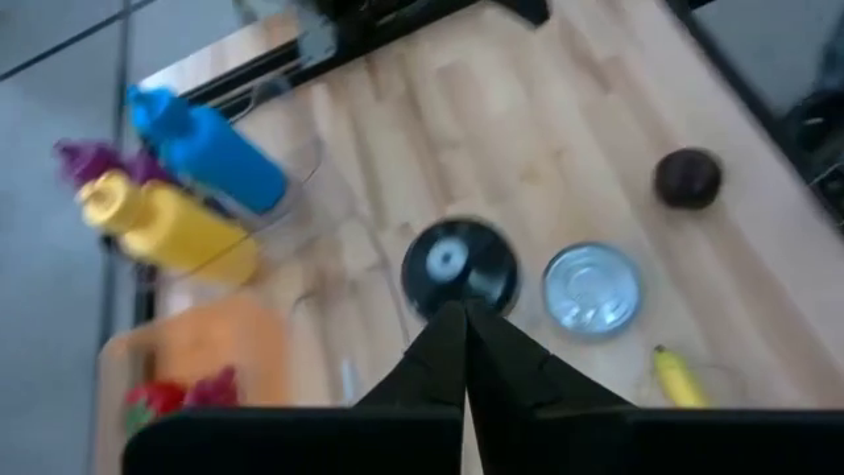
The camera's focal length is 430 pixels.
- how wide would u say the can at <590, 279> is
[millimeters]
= 81
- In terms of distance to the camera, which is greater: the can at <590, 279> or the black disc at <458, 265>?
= can
